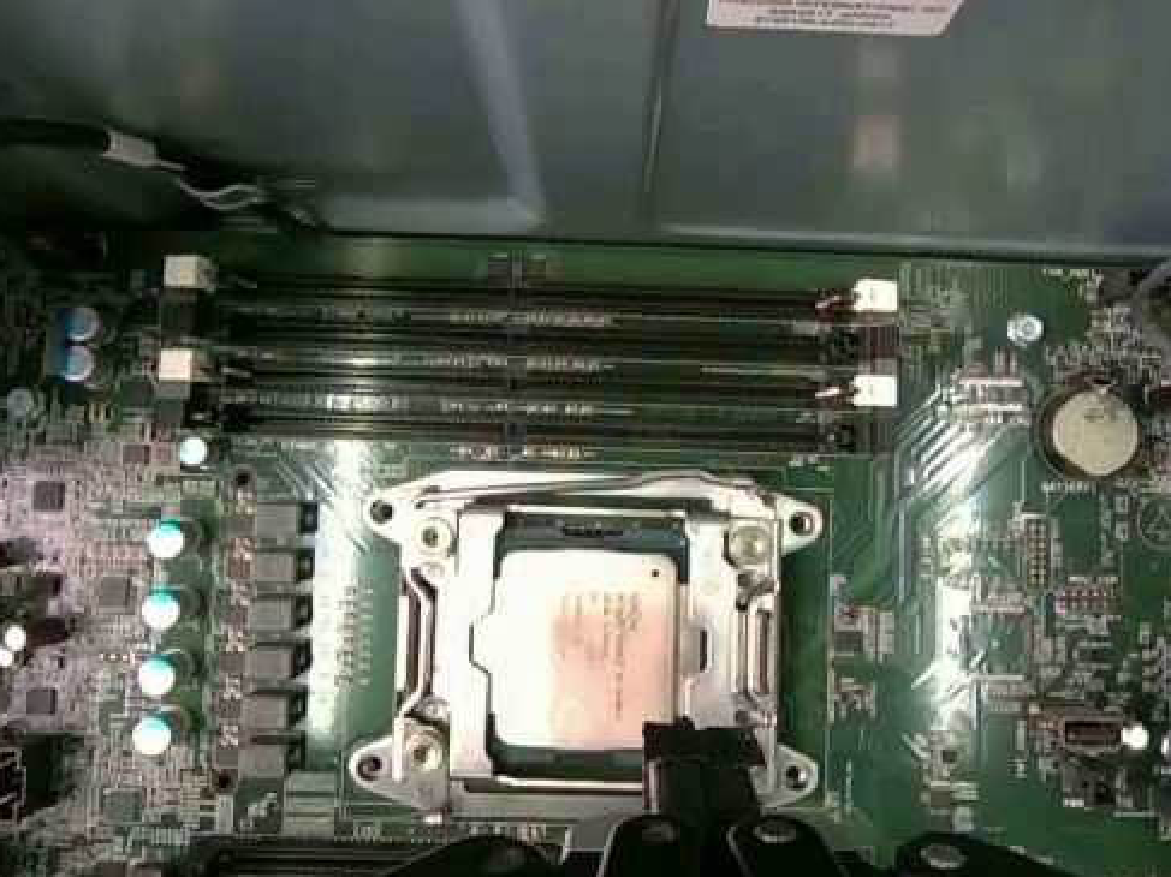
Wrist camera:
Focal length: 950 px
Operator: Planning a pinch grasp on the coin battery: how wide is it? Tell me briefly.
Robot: About 0.023 meters across.
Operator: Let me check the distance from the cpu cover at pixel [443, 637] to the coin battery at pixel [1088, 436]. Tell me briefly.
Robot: Best guess: 0.151 meters.
